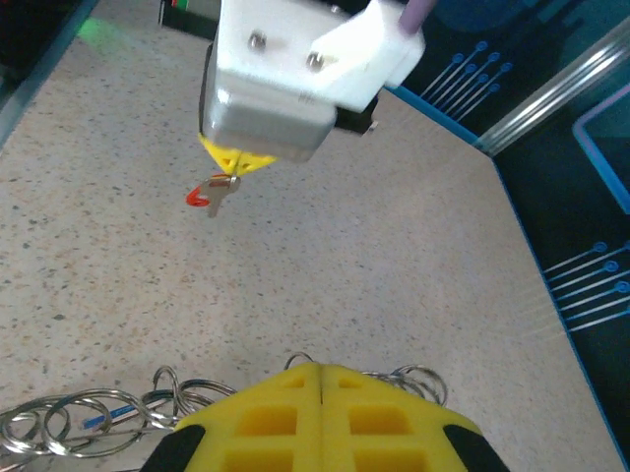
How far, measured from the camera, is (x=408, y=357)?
357 mm

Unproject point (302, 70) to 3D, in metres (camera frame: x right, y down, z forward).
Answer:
(-0.004, -0.055, 0.124)

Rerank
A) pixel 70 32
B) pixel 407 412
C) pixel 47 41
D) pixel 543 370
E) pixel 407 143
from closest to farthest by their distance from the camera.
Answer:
pixel 407 412 → pixel 47 41 → pixel 70 32 → pixel 543 370 → pixel 407 143

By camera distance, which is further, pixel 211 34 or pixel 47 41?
pixel 47 41

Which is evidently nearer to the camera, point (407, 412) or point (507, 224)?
point (407, 412)

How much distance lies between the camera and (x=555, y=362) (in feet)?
1.693

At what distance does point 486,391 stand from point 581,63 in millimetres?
656

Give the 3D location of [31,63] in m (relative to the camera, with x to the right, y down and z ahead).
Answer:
(-0.211, -0.131, 0.282)

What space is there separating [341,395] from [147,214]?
0.245 m

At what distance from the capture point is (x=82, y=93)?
29.8cm

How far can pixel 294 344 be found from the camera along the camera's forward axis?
294mm

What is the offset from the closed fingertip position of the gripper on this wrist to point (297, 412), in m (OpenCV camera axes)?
(-0.005, -0.003, -0.023)

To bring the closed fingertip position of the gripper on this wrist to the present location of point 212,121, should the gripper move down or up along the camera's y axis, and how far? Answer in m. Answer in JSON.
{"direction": "up", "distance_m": 0.073}

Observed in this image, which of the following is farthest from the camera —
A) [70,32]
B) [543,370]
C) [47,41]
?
[543,370]

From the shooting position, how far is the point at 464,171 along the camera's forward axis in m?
0.680

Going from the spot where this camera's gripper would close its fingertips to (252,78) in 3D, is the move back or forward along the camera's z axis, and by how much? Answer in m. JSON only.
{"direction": "forward", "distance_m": 0.025}

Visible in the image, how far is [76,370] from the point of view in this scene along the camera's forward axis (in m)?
0.205

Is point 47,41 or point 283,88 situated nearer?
point 283,88

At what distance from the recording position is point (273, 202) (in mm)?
360

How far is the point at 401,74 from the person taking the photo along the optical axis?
12.1 centimetres

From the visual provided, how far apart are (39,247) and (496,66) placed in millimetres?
785

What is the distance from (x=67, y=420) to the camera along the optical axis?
0.189m

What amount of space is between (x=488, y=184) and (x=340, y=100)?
671mm

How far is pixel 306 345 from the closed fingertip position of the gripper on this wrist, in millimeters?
212

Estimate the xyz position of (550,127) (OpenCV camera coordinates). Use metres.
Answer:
(0.468, -0.225, 0.763)

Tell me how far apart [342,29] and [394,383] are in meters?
0.287

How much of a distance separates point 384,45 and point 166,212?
222 millimetres
